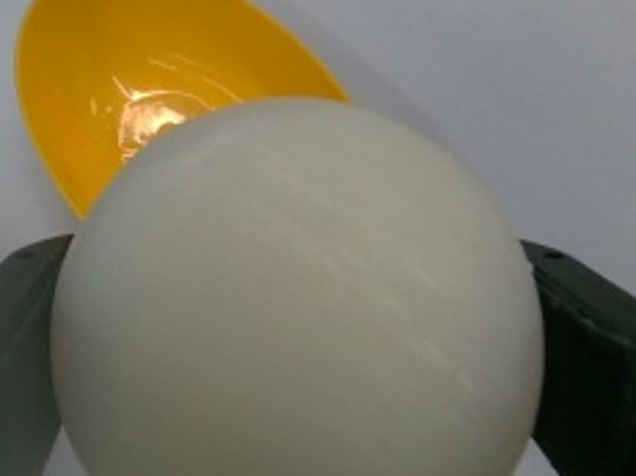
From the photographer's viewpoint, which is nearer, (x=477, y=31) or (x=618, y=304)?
(x=618, y=304)

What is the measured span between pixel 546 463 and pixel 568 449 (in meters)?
0.13

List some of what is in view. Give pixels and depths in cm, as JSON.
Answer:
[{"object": "orange bowl", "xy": [128, 72], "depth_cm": 18.8}, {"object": "white ball", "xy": [295, 331], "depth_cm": 6.8}]

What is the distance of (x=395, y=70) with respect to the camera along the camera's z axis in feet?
0.74

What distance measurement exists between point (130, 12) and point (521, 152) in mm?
141

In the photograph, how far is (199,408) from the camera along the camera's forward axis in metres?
0.07

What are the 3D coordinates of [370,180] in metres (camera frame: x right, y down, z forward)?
(0.006, -0.007, 0.073)

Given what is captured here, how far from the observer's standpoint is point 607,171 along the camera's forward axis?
0.22m

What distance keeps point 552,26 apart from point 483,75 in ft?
0.11

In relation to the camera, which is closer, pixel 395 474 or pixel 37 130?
pixel 395 474

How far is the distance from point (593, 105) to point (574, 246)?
0.05 meters

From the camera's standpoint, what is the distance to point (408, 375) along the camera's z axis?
6.9cm

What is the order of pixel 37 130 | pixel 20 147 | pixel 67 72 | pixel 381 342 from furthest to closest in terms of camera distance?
pixel 20 147 > pixel 67 72 > pixel 37 130 > pixel 381 342

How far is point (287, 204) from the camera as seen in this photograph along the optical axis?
70mm

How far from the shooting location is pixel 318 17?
0.23 m

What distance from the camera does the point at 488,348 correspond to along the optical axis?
74 mm

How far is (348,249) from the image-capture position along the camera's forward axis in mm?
70

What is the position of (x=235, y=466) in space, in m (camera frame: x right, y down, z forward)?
(-0.010, 0.026, 0.068)
